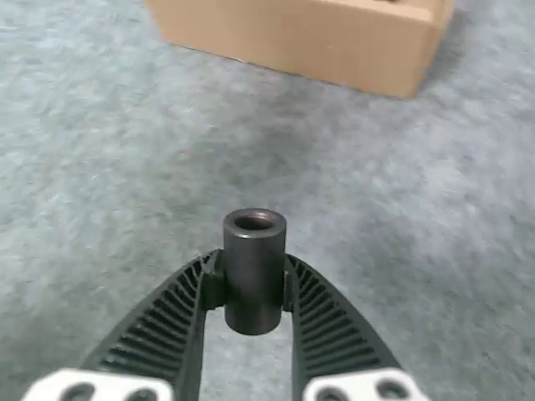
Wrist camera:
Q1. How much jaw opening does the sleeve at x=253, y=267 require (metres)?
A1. 0.019 m

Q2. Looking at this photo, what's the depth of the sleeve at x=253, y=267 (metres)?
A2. 0.111 m

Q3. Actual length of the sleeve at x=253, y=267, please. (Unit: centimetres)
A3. 4.1 cm

